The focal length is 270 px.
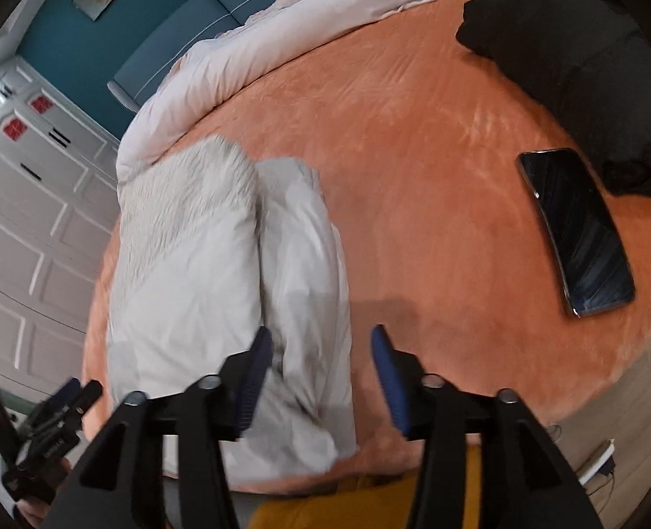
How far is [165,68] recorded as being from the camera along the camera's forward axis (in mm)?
1143

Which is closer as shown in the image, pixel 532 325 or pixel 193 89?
pixel 532 325

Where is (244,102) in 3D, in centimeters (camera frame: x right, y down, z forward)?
(-24.6, -49.7, 67.7)

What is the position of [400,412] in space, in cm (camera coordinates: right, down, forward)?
(2.3, 4.5, 6.9)

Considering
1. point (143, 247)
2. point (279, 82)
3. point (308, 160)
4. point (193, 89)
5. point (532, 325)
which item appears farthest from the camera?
point (193, 89)

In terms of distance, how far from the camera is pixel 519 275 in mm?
180

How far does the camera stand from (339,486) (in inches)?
6.79

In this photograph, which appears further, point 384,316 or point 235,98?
point 235,98

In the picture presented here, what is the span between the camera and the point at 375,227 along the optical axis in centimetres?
26.6

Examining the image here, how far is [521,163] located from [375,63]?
40.5 cm

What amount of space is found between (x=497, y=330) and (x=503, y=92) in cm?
33.4

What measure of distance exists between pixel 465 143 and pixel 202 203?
28.7 cm

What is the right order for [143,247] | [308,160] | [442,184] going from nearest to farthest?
[143,247], [442,184], [308,160]

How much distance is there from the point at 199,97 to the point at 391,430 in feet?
3.551

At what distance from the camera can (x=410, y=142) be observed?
0.957 feet

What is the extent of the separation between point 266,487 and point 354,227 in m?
0.296

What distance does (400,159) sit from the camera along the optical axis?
289mm

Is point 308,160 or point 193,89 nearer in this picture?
point 308,160

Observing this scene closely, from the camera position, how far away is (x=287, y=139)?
17.03 inches

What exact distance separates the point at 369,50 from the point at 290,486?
80.9 centimetres

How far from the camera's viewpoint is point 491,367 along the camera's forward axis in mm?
164

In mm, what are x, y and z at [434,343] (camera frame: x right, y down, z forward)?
(88, 64, 195)

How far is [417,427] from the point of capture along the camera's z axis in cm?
6.1
